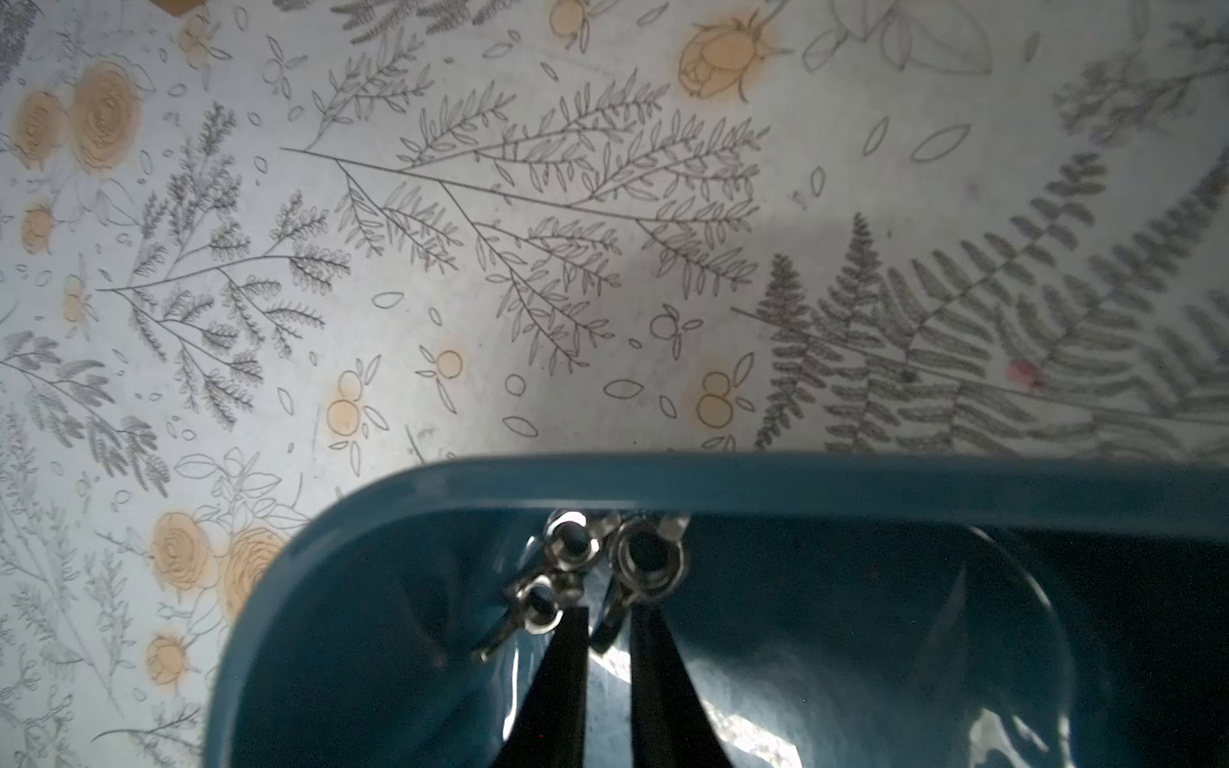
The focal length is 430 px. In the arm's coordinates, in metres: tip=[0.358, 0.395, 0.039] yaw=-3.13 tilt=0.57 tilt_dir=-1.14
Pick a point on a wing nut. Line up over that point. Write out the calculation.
Wing nut: pixel (641, 559)
Going straight down, the gripper lands at: (610, 630)
Gap right in the image ≈ 0.004 m
Gap up in the image ≈ 0.011 m
Image right, in the arm's axes = (cos(yaw), sin(yaw)) = (cos(-3.13), sin(-3.13)) = (-1.000, -0.012)
Image up, in the arm's axes = (-sin(yaw), cos(yaw)) = (0.012, -1.000)
Move = gap right · image right + gap up · image up = 0.004 · (-1.000, -0.012) + 0.011 · (0.012, -1.000) = (-0.004, -0.011) m
New position = tip + move = (0.358, 0.395) + (-0.004, -0.011) = (0.354, 0.384) m
Length of the move = √((-0.004)² + (-0.011)²) = 0.012 m
Lined up before moving (within 0.02 m)? 0.012 < 0.02, so yes
